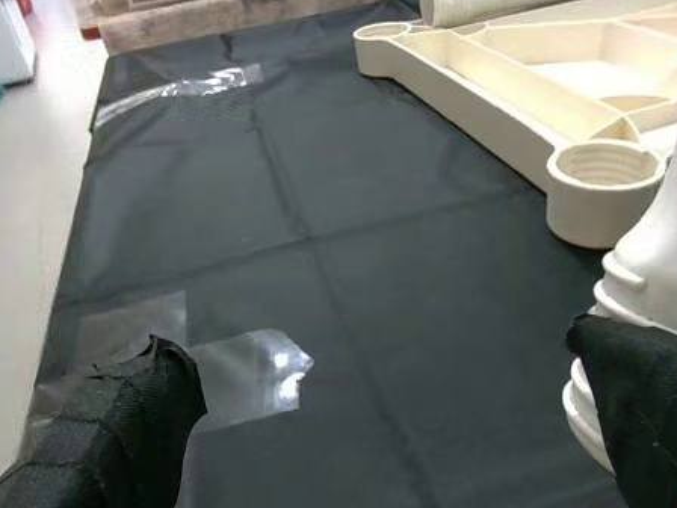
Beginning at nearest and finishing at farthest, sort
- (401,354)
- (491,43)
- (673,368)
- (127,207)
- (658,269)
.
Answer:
(673,368), (658,269), (401,354), (127,207), (491,43)

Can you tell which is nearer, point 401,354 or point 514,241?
point 401,354

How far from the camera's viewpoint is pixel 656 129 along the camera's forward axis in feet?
1.20

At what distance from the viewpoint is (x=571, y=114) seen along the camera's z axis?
1.330 ft

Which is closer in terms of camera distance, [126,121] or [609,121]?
[609,121]

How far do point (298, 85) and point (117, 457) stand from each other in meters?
0.57

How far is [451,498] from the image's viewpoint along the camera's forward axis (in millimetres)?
208

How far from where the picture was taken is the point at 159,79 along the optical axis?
2.310ft

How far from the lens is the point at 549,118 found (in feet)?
1.40

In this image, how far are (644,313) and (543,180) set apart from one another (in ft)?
0.91

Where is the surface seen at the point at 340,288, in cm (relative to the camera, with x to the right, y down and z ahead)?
(0.2, 1.8, 32.5)

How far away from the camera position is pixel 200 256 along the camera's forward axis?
37.2 centimetres

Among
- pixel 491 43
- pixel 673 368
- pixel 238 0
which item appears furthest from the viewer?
pixel 238 0

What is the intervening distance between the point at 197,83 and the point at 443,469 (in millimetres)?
551

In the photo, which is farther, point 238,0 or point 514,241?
point 238,0

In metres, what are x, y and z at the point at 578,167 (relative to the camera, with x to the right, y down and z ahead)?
(0.132, -0.048, 0.337)

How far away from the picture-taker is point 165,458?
0.286 ft

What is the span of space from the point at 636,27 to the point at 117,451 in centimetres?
52.8

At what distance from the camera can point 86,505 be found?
0.07 meters

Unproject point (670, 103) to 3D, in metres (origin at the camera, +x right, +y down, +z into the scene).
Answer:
(0.197, -0.089, 0.363)

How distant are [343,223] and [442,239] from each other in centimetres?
6.5

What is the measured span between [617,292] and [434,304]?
18.4cm

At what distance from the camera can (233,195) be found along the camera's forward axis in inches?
17.05
